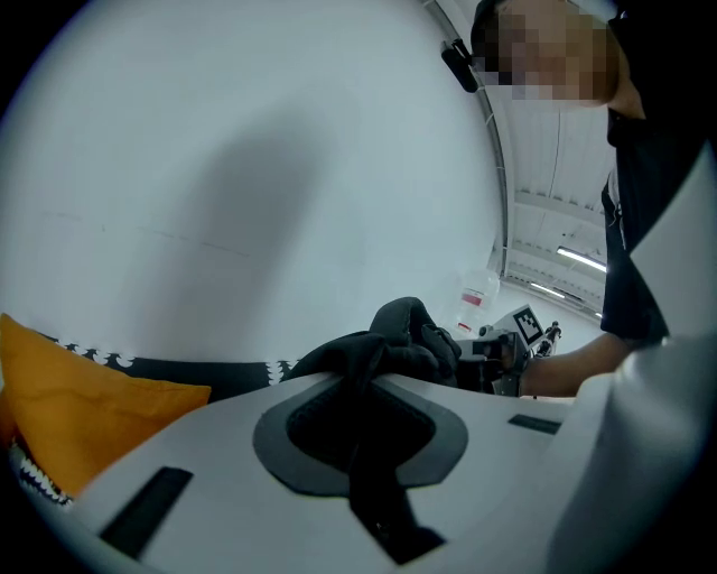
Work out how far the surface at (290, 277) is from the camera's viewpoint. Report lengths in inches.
around 16.5 in
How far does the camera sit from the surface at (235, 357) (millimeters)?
around 370 mm
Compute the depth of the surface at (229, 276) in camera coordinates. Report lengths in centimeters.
around 32.1 cm
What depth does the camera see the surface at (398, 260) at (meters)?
around 0.679 m
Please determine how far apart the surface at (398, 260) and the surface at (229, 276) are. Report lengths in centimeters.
around 58.2 cm
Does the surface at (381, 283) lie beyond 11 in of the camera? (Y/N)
Y
